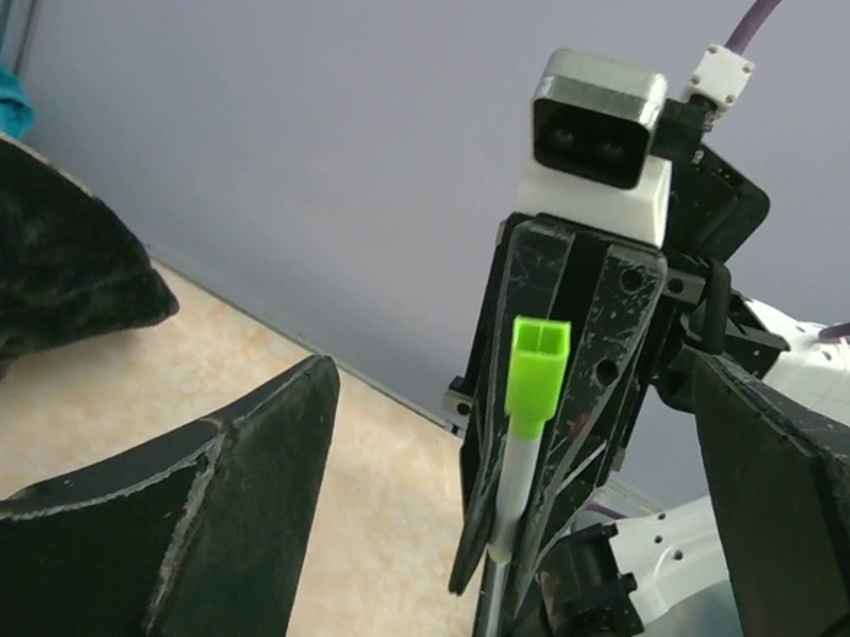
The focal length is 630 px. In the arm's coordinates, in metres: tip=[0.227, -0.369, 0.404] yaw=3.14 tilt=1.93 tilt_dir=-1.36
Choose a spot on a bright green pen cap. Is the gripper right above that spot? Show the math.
Bright green pen cap: at (540, 336)
Where the gripper would land: (514, 370)
Error right in the image: about 0.003 m
Error up in the image: about 0.004 m
Image right, in the arm's axes = (cos(yaw), sin(yaw)) = (cos(3.14), sin(3.14)) = (-1.000, 0.002)
Image up, in the arm's axes = (-sin(yaw), cos(yaw)) = (-0.002, -1.000)
Move = error right * image right + error up * image up = 0.003 * (-1.000, 0.002) + 0.004 * (-0.002, -1.000) = (-0.003, -0.004) m
New position = tip + move = (0.227, -0.369) + (-0.003, -0.004) = (0.224, -0.373) m
Length of the move = sqrt((-0.003)^2 + (-0.004)^2) = 0.005 m
Lined up (within 0.02 m)? 0.005 < 0.02, so yes
